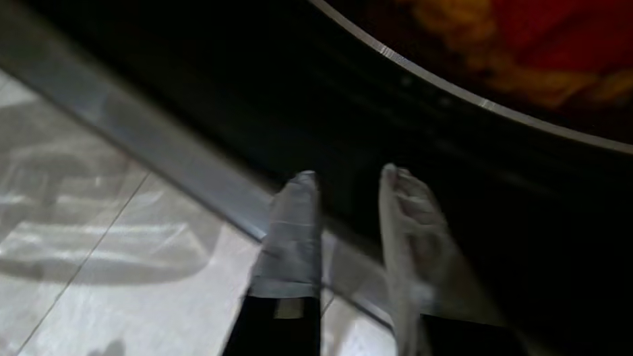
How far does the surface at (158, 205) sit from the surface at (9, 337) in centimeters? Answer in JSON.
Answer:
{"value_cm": 30.1}
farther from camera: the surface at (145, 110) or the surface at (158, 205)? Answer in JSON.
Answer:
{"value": "surface at (158, 205)"}
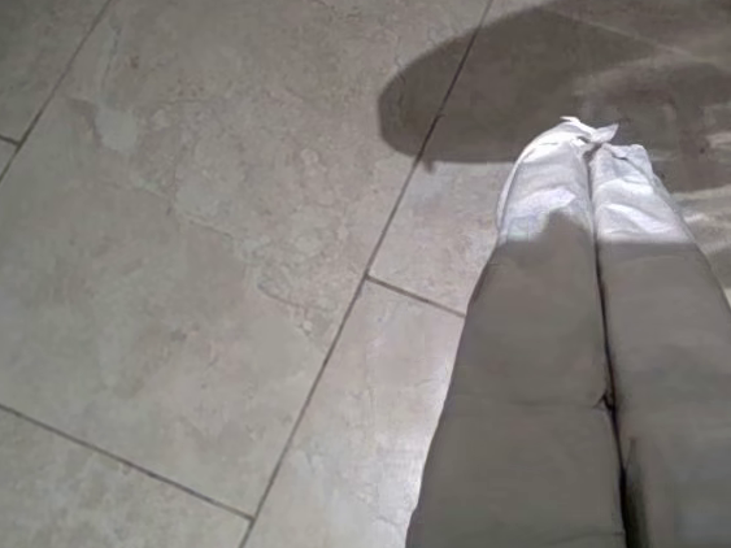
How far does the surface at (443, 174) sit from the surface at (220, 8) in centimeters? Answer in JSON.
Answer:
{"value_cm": 27.0}
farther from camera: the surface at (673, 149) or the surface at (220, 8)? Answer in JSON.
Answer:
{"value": "surface at (220, 8)"}
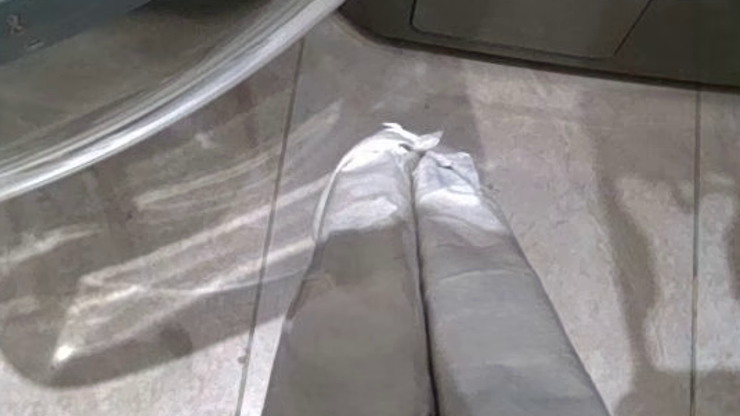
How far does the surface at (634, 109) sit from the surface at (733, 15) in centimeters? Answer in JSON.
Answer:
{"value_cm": 12.7}
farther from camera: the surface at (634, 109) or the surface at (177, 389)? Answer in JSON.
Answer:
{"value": "surface at (634, 109)"}
